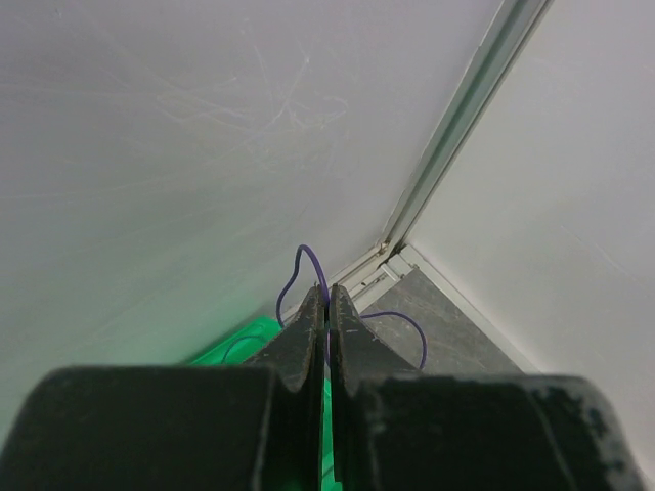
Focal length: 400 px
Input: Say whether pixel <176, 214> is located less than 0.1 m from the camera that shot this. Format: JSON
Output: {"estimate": false}
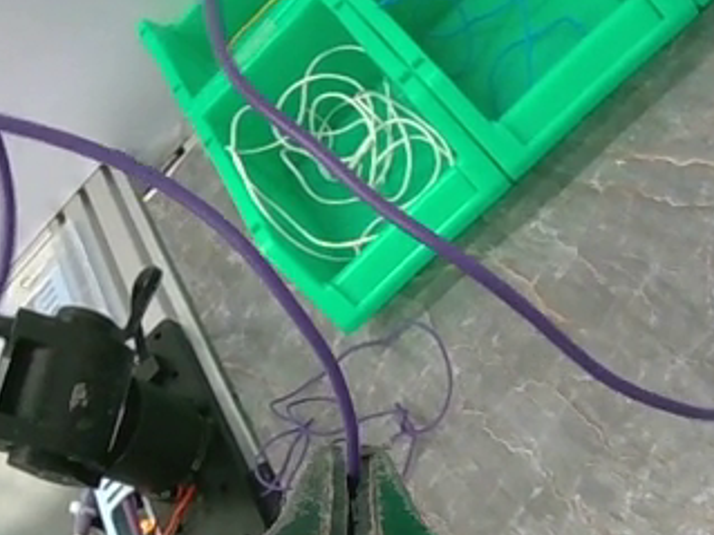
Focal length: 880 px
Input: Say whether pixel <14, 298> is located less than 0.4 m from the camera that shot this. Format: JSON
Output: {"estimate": false}
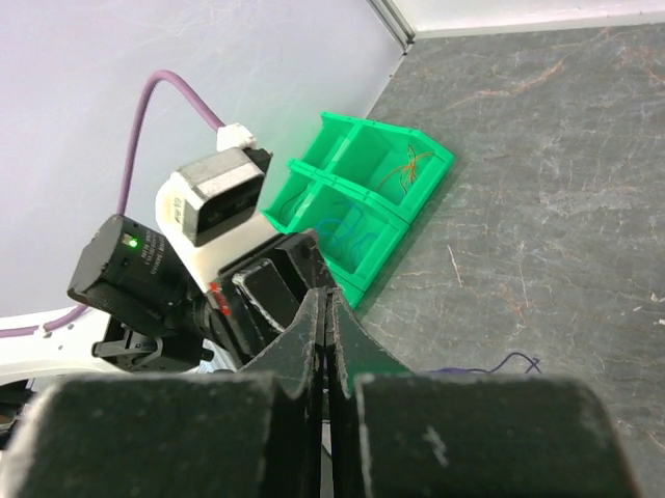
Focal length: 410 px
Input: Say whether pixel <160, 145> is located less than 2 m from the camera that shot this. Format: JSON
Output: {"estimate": true}
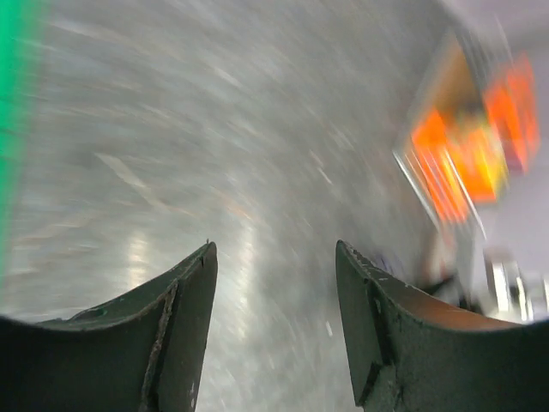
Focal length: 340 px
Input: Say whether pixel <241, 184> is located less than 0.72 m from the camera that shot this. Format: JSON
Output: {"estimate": true}
